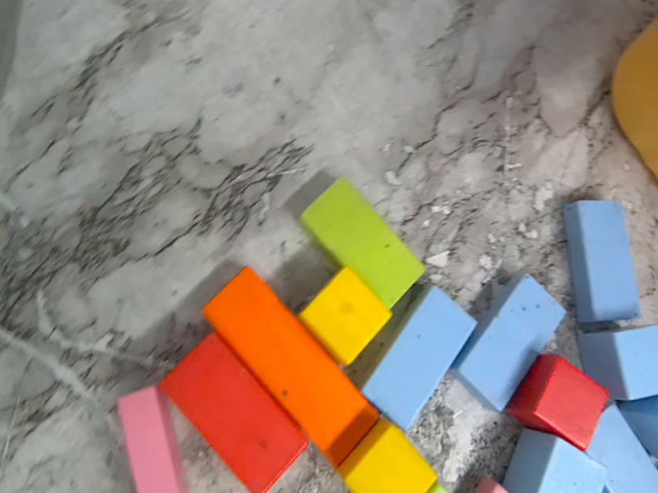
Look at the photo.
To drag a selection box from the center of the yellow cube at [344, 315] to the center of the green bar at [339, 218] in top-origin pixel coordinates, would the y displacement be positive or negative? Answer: Negative
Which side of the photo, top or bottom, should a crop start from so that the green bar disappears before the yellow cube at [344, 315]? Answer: Top
